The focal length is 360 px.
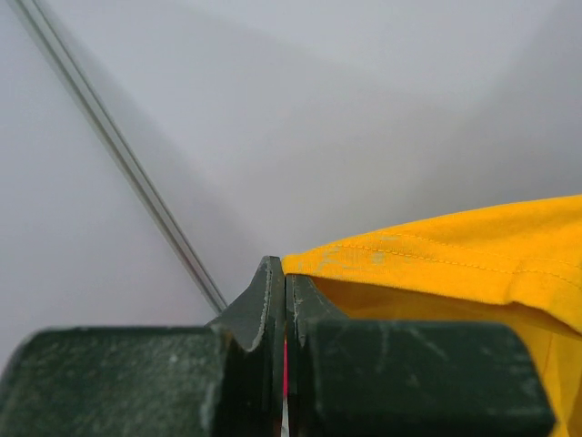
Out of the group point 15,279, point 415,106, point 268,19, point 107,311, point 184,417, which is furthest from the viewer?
point 415,106

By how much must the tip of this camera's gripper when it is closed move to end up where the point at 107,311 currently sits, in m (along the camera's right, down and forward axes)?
(-0.273, 0.119, 0.382)

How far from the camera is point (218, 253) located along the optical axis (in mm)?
819

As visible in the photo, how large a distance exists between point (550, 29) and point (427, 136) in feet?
0.824

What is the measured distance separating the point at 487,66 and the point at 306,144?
1.138 ft

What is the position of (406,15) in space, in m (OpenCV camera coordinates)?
(0.188, -0.335, 0.576)

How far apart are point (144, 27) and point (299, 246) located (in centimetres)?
51.2

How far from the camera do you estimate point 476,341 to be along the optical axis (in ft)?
0.109

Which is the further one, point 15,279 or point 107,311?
point 107,311

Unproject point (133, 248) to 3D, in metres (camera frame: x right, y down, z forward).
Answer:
(-0.284, 0.049, 0.636)

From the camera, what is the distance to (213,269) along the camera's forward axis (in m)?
0.842

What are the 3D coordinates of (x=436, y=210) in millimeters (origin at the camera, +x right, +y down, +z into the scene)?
(316, -21, 775)

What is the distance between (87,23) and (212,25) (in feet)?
0.642

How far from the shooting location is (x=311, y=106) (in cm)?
64.8

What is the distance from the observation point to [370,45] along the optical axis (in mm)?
598

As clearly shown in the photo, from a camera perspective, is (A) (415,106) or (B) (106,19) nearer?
(B) (106,19)

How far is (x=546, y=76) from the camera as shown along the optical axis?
63.3 centimetres

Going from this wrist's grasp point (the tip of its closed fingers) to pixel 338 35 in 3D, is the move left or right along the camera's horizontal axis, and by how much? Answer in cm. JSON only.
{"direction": "right", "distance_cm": 8.1}

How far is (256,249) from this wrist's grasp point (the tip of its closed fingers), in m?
0.673

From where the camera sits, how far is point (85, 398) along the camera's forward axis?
3.0cm

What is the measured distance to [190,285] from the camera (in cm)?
79.3

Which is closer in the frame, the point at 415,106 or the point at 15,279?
the point at 15,279

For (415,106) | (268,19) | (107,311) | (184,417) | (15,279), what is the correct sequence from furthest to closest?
(415,106) > (268,19) > (107,311) > (15,279) > (184,417)

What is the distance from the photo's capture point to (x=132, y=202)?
2.211 feet

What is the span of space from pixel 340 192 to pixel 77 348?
0.724 meters

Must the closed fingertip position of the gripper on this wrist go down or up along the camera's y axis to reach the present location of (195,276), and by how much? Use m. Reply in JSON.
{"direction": "down", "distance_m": 0.109}

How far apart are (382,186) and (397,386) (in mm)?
735
